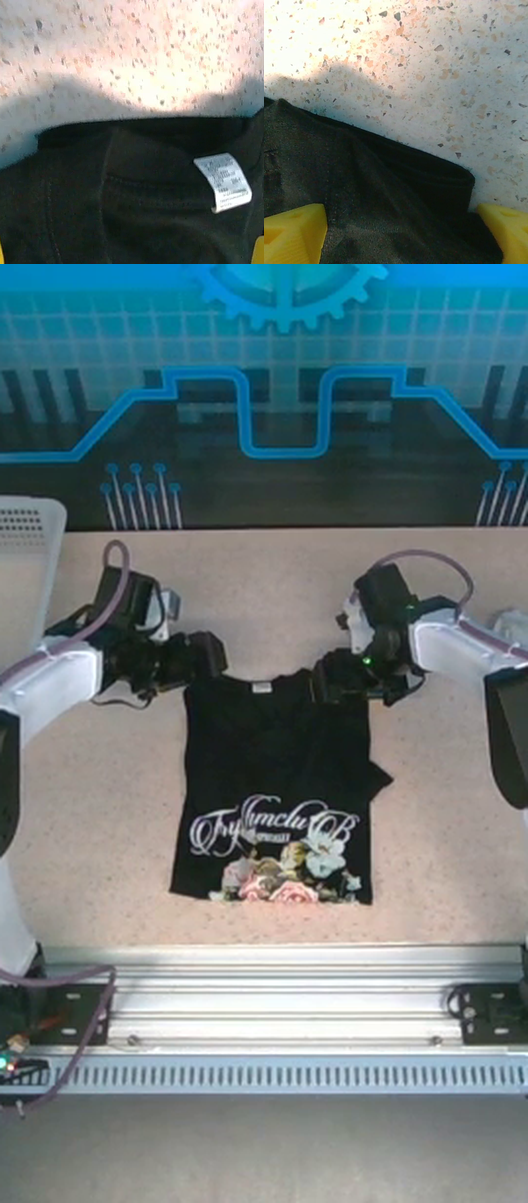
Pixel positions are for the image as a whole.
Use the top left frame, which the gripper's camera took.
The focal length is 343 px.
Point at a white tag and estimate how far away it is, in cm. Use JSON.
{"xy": [223, 181], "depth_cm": 16.6}
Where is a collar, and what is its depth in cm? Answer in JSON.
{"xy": [161, 193], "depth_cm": 15.4}
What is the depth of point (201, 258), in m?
0.159
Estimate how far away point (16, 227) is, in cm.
14.0
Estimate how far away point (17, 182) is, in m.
0.139
